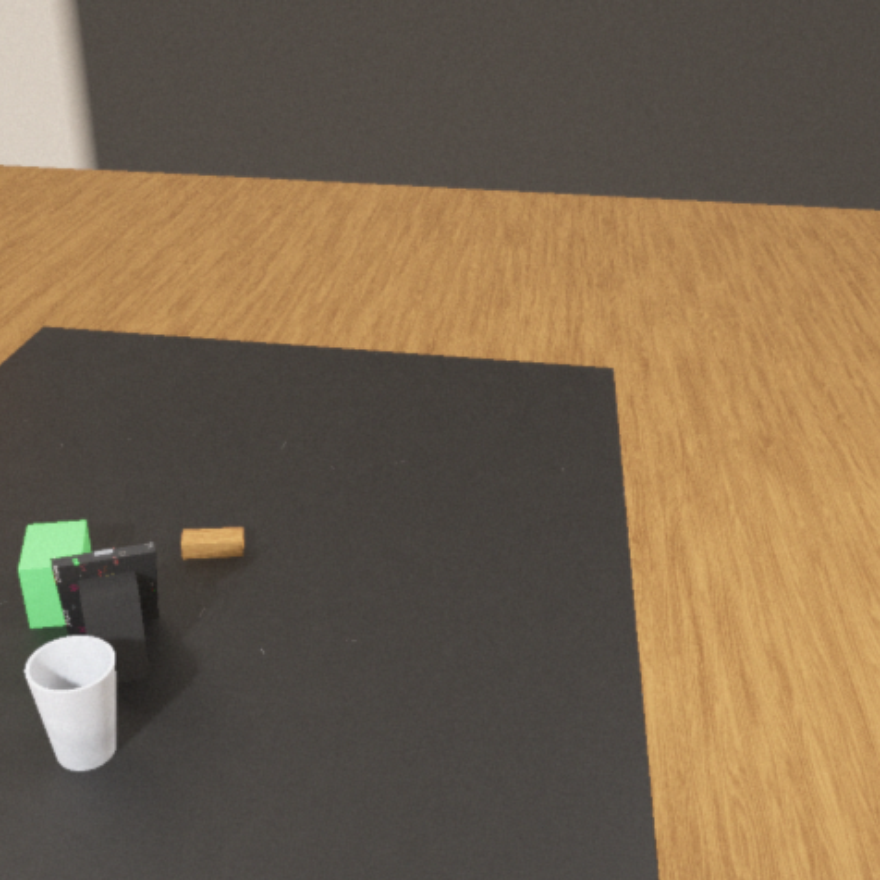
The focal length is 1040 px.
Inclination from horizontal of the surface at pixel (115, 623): 90 degrees
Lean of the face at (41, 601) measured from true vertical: 0 degrees
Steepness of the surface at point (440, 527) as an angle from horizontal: 0 degrees
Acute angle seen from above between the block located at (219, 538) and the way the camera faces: 80 degrees
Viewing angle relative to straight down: 62 degrees
